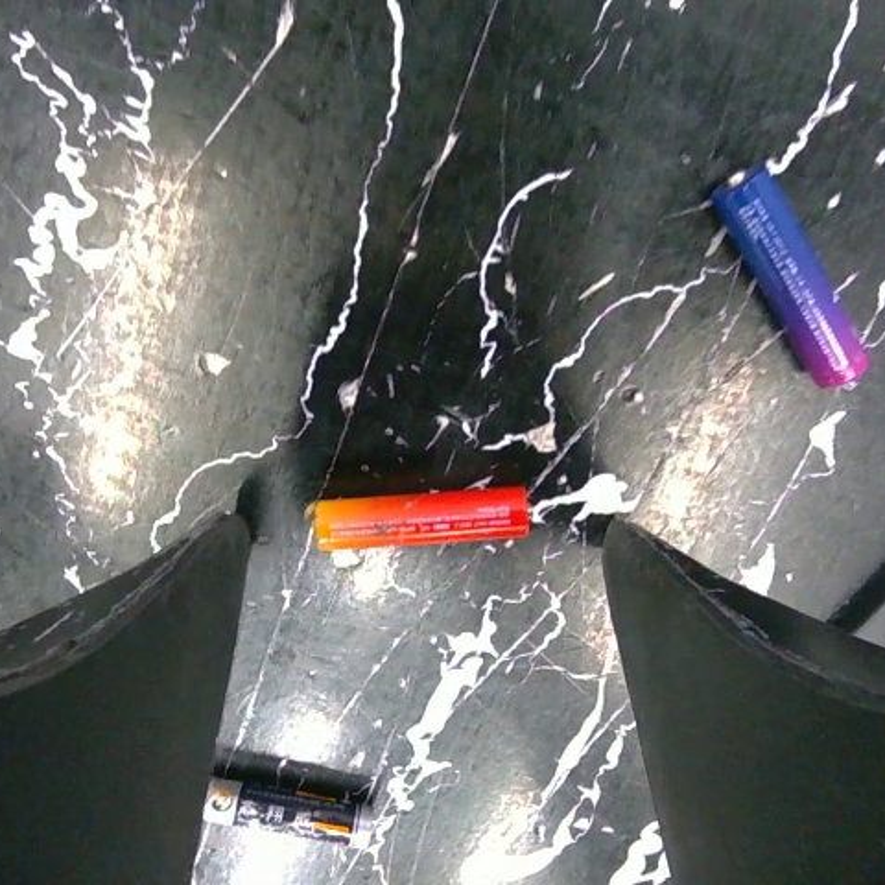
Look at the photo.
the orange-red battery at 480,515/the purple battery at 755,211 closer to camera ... purple battery
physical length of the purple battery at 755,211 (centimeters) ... 4.3
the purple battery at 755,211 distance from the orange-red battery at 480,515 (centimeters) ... 7.3
